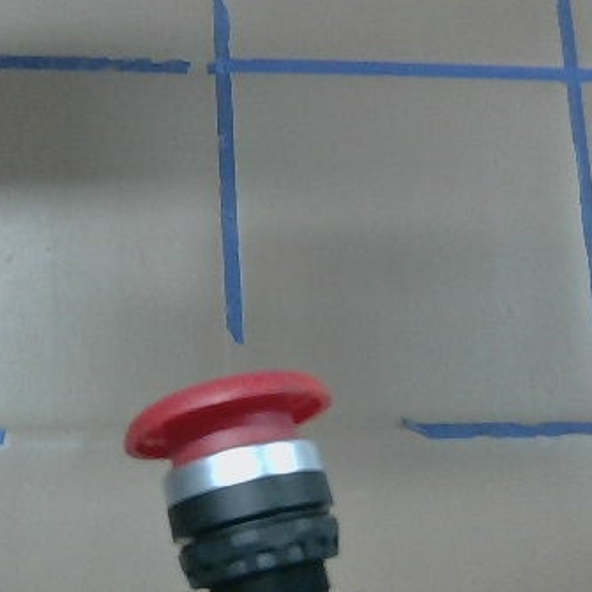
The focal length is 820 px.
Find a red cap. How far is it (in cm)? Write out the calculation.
Position in the image: (221, 414)
Edges: (125, 439), (328, 391)
Size in the image = sqrt((328 - 125)**2 + (439 - 391)**2) = 209 px
Real size ~ 4.2 cm
Distance = focal length * real size / size in the image = 820 * 4.2 / 209 = 16.5 cm
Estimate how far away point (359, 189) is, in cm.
52.5
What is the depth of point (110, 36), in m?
0.526
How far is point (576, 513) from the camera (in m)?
0.504
